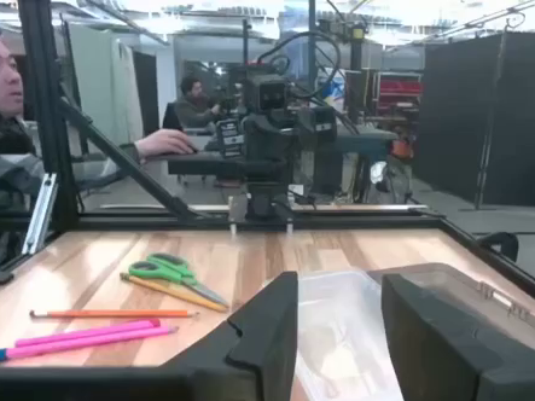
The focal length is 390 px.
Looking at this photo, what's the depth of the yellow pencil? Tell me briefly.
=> About 50.5 centimetres.
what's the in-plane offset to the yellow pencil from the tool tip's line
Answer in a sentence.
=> Slide 17.2 centimetres to the left and 21.0 centimetres down.
